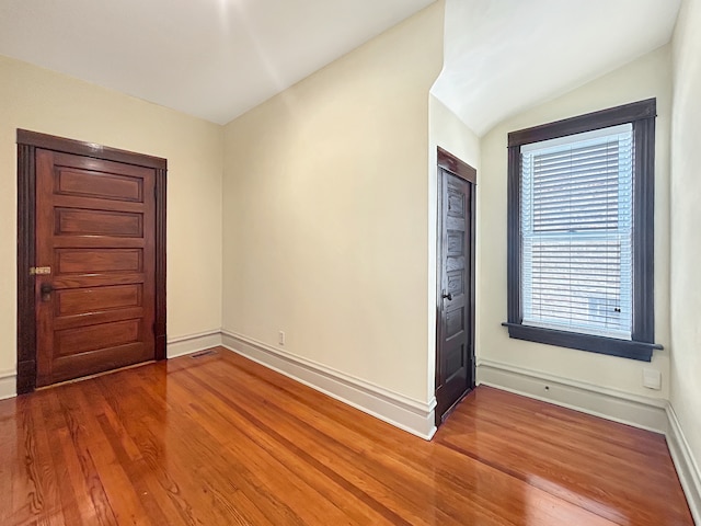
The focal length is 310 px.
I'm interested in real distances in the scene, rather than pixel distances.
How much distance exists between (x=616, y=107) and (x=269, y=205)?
3.00 m

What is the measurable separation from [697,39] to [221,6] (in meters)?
2.63

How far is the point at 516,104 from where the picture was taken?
102 inches

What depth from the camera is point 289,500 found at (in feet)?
5.05

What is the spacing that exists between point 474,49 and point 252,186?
2458 millimetres

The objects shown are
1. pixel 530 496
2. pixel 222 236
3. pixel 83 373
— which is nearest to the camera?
pixel 530 496

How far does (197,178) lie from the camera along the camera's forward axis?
375 cm

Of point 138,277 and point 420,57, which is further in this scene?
point 138,277

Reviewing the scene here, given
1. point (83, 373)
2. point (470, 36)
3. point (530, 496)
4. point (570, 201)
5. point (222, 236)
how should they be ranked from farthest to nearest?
point (222, 236) → point (83, 373) → point (570, 201) → point (470, 36) → point (530, 496)

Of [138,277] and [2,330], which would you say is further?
[138,277]

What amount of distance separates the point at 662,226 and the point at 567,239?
0.54 meters

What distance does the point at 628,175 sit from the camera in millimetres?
2266

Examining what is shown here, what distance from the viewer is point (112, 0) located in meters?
1.98

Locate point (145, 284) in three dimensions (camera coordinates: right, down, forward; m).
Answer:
(-2.20, 0.23, 3.36)

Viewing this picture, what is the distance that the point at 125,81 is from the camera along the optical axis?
2926 mm

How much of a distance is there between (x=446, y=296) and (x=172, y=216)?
3.09 m

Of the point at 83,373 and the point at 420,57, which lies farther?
the point at 83,373

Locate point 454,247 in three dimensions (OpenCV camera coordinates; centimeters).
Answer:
(82, -13, 249)

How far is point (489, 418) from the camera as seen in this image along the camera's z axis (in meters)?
2.33

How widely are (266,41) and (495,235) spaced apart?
96.9 inches

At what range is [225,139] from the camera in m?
3.92

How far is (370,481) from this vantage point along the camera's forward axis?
1665 mm

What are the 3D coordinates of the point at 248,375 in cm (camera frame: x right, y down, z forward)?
(-100, 110, 306)
